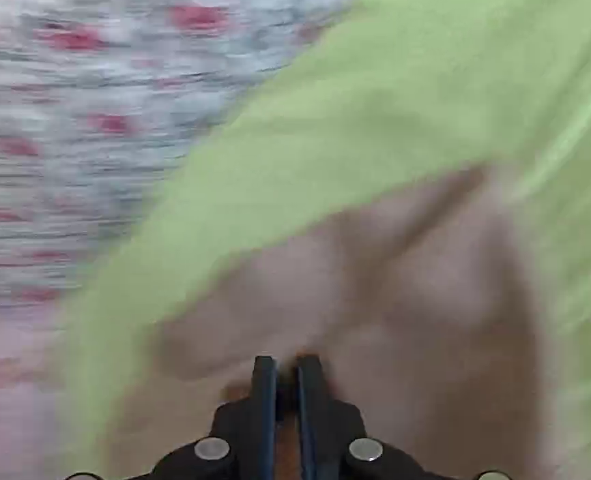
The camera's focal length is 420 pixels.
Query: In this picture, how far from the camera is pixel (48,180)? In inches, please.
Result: 17.0in.
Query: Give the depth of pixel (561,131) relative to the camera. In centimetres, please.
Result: 16.0cm.
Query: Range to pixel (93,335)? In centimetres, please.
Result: 41.2cm.
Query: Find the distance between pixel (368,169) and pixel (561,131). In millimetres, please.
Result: 100mm.
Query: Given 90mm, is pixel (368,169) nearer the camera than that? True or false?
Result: False.
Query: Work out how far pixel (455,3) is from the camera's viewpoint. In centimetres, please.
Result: 21.6cm.
